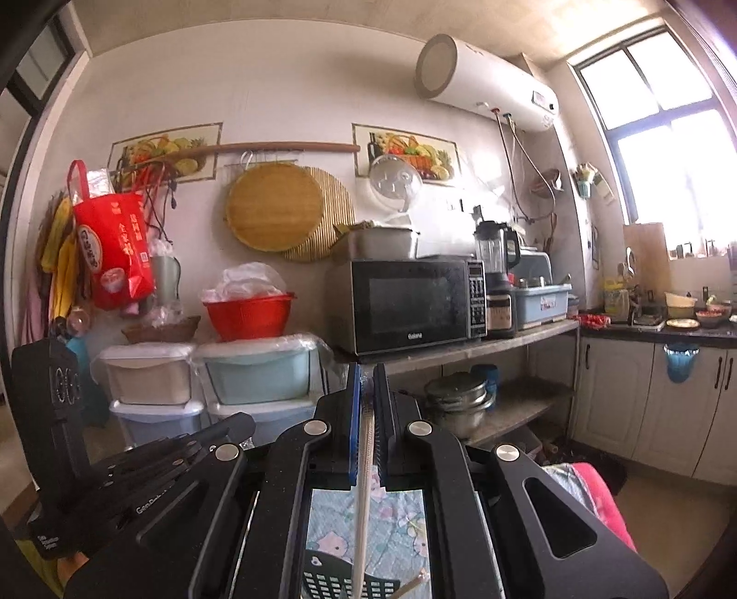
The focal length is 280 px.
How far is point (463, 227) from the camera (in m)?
1.30
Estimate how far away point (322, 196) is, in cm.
104.4
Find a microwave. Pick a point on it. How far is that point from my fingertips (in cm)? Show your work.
Where the fingertips would meet: pixel (368, 380), depth ≈ 12.9 cm
Microwave: pixel (382, 306), depth ≈ 77.4 cm
Forward = object depth - fingertip depth = 77.4 - 12.9 = 64.5 cm
Right of the fingertips ≈ 4.5 cm
Down from the fingertips ≈ -2.6 cm
Total distance = √(forward² + right² + down²) = √(64.5² + 4.5² + (-2.6)²) = 64.7 cm
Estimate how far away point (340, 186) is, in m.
1.08
